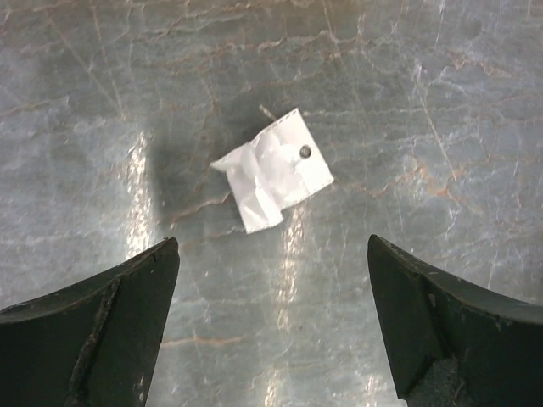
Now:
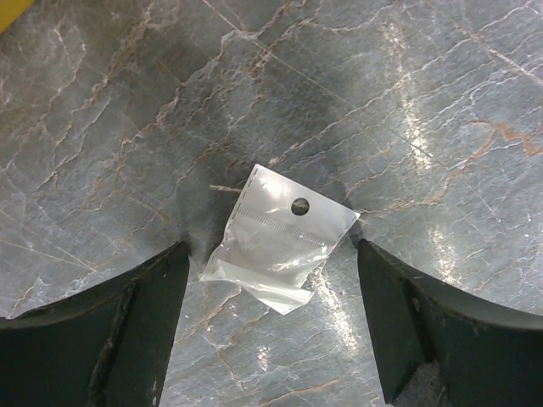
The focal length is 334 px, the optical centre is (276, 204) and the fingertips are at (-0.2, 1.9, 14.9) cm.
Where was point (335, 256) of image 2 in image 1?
[308, 203]
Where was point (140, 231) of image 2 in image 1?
[188, 108]
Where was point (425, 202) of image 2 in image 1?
[371, 193]
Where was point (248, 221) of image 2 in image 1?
[273, 139]
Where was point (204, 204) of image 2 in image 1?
[247, 115]
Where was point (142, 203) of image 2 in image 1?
[207, 89]
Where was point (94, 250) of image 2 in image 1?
[140, 102]
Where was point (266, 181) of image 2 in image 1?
[295, 123]
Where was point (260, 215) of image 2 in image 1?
[282, 141]
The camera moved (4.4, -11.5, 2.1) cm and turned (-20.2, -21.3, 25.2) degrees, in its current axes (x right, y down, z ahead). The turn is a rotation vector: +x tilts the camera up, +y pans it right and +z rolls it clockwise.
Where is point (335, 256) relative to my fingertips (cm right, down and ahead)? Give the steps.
Match in image 1: (308, 203)
Lens distortion: small
With the camera's turn undone = (308, 203) rotated by (20.2, 21.3, -25.2) degrees = (416, 27)
Shift in y = 27 - 256 = -229 px
Pixels from centre = 27 - 204 = -177 px
Depth = (focal length * move down - pixels from centre * move ahead) / shift = (334 * (-11.5) - (-177) * 2.1) / (-229) = (-3841 - (-371.7)) / (-229) = -3469.3 / (-229) = 15.1 cm
Right of the camera = (x - centre x) * depth / focal length = (335 - 276) * 15.1 / 334 = 2.7 cm
Down from the camera = (y - centre y) * depth / focal length = (256 - 204) * 15.1 / 334 = 2.4 cm
Offset = (right, down, depth) - fingertips = (2.7, 2.4, 15.1) - (-0.2, 1.9, 14.9) = (2.9, 0.5, 0.2) cm
Is that point where the fingertips would close? maybe
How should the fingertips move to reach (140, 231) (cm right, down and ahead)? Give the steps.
Match in image 1: (188, 108)
Lens distortion: small
With the camera's turn undone = (188, 108) rotated by (20.2, 21.3, -25.2) degrees = (244, 0)
Shift in y = 0 - 231 = -231 px
Pixels from centre = 0 - 204 = -204 px
Depth = (focal length * move down - pixels from centre * move ahead) / shift = (334 * (-11.5) - (-204) * 2.1) / (-231) = (-3841 - (-428.4)) / (-231) = -3412.6 / (-231) = 14.8 cm
Right of the camera = (x - centre x) * depth / focal length = (140 - 276) * 14.8 / 334 = -6.0 cm
Down from the camera = (y - centre y) * depth / focal length = (231 - 204) * 14.8 / 334 = 1.2 cm
Offset = (right, down, depth) - fingertips = (-6.0, 1.2, 14.8) - (-0.2, 1.9, 14.9) = (-5.8, -0.7, -0.1) cm
Is that point where the fingertips would close? no
